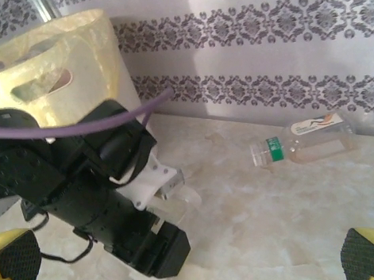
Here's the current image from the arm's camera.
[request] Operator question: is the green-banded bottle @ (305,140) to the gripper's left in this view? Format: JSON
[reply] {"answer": false}
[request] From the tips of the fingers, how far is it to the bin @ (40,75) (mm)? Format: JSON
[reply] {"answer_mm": 409}
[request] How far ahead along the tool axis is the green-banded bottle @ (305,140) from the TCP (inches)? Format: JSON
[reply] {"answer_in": 14.2}
